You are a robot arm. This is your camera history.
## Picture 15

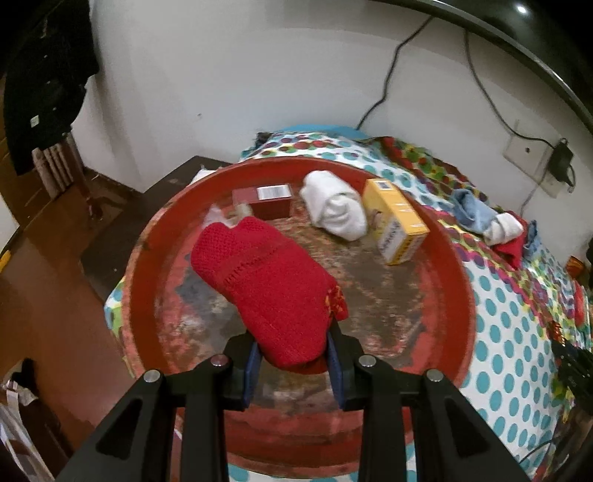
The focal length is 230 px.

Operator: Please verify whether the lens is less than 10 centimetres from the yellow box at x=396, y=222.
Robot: no
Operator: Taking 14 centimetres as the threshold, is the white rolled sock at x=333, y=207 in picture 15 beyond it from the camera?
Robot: yes
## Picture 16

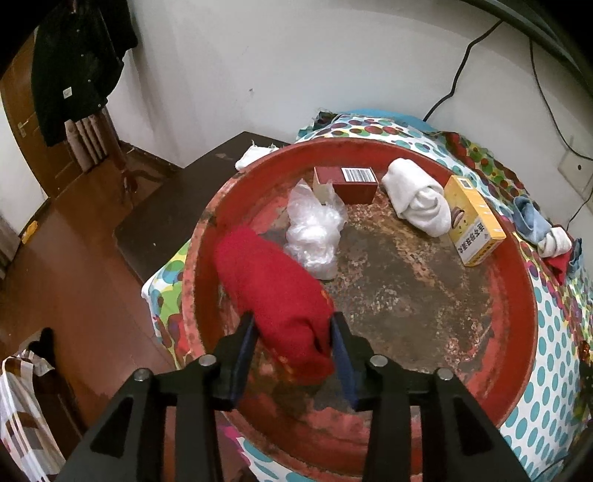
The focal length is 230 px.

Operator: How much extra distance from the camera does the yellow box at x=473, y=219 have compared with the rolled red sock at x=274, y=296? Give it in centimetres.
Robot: 5.6 centimetres
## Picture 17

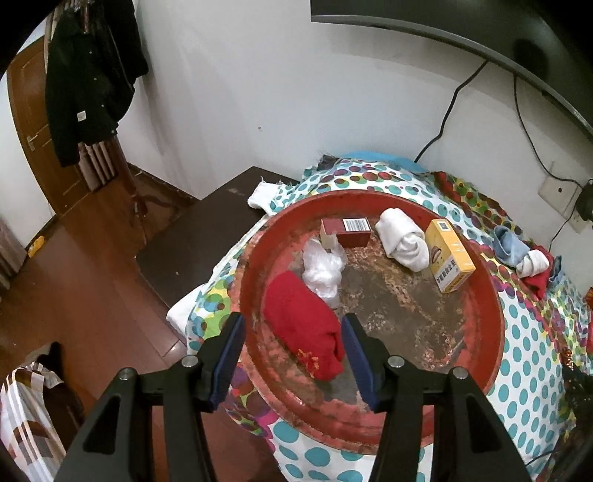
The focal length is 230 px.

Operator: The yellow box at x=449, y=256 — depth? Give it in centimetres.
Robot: 23.2 centimetres
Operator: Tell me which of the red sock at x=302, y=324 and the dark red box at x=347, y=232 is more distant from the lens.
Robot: the dark red box
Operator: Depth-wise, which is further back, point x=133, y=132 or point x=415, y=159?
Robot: point x=133, y=132
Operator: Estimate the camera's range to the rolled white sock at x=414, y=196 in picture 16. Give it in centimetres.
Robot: 19.2 centimetres
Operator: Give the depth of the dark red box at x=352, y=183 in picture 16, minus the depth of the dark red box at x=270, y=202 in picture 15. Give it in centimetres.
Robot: -3.2 centimetres
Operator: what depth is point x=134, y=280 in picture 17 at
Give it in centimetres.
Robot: 101.9 centimetres
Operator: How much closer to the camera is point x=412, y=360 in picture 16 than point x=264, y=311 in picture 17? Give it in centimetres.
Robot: 7.7 centimetres
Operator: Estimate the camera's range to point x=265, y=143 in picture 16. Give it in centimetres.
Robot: 57.7 centimetres
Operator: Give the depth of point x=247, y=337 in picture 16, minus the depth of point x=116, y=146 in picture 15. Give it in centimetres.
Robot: -79.7 centimetres
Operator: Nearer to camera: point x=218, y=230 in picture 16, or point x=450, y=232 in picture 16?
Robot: point x=218, y=230 in picture 16
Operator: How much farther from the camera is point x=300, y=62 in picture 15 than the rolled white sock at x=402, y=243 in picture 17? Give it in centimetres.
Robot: 7.3 centimetres
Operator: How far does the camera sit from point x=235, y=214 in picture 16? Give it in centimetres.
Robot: 19.9 centimetres
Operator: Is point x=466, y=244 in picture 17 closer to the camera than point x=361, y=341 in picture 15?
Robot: no
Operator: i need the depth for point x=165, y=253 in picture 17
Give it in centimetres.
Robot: 49.2 centimetres
